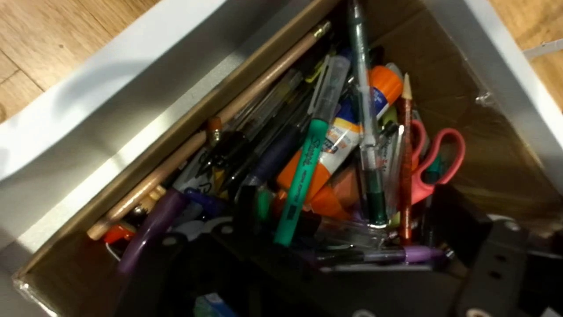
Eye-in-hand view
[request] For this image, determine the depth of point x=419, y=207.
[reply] 9.0 inches.
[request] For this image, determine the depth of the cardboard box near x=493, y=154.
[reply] 8.4 inches.
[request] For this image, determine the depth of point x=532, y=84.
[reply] 6.9 inches.
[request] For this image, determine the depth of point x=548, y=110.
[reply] 7.1 inches.
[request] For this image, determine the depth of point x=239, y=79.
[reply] 6.6 inches.
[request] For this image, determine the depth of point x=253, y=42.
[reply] 10.1 inches.
